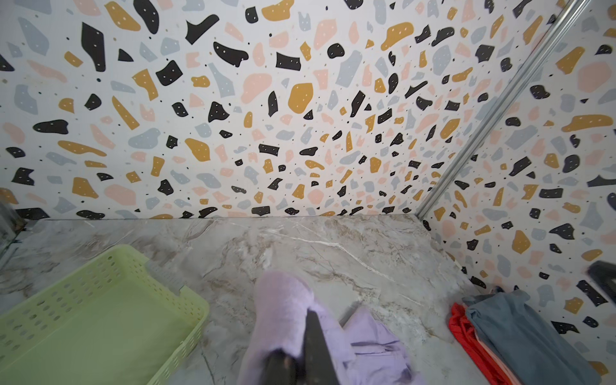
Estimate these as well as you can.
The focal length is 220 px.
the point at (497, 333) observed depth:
19 inches
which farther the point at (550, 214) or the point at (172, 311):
the point at (550, 214)
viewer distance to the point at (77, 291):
14 inches
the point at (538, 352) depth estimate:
18 inches
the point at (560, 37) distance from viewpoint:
21 inches
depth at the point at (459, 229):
31 inches
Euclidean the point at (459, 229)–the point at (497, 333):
14 inches
